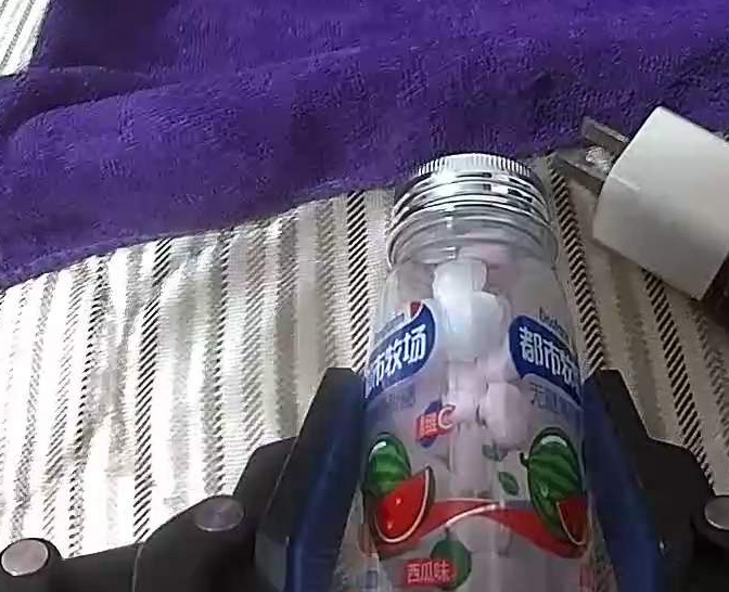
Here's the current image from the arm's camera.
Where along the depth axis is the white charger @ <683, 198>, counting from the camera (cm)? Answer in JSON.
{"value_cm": 12}
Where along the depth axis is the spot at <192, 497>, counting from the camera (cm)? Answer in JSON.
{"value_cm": 13}
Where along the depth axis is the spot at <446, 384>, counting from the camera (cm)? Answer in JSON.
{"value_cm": 10}
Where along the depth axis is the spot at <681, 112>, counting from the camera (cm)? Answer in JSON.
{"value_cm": 14}
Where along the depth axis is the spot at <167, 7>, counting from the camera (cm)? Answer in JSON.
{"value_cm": 18}
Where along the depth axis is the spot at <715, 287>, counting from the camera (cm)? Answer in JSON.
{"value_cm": 12}
